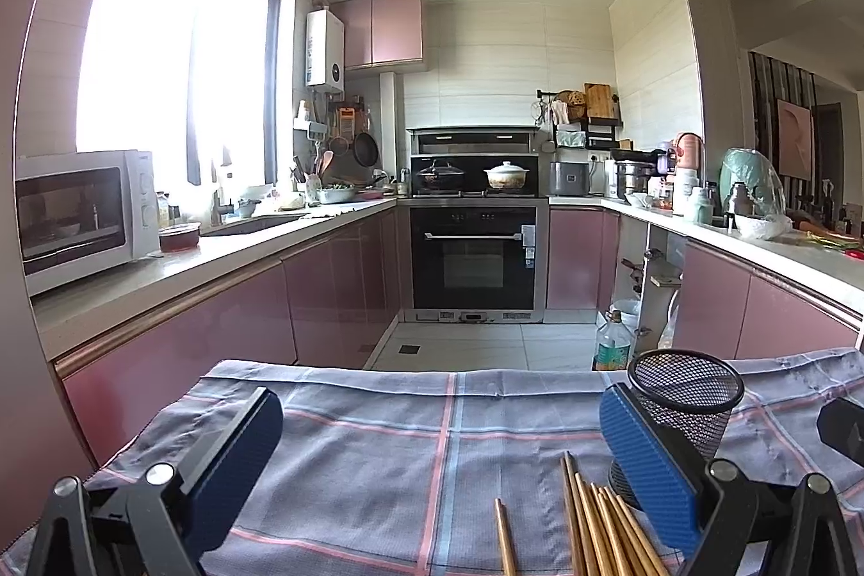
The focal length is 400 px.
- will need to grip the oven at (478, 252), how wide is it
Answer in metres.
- The width across the oven at (478, 252) works out to 0.82 m.
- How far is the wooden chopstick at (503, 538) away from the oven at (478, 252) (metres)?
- The vector from the wooden chopstick at (503, 538) to the oven at (478, 252) has a length of 2.18 m.
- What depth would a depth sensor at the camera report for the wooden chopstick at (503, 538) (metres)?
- The wooden chopstick at (503, 538) lies at roughly 0.21 m from the camera.
